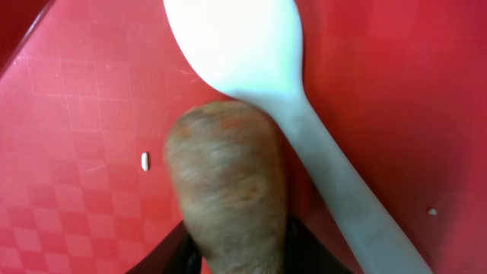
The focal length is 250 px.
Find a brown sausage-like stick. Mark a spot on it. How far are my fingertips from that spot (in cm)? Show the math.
Where the fingertips would meet: at (241, 225), depth ~ 9.5 cm
Brown sausage-like stick: at (224, 160), depth ~ 6.7 cm
Ahead = object depth - fingertip depth = 6.7 - 9.5 = -2.8 cm
Right of the fingertips ~ -0.4 cm
Down from the fingertips ~ -2.7 cm
Total distance = sqrt(ahead**2 + right**2 + down**2) = sqrt((-2.8)**2 + (-0.4)**2 + (-2.7)**2) = 3.9 cm
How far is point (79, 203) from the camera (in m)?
0.105
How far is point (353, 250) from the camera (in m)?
0.095
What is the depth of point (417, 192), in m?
0.090
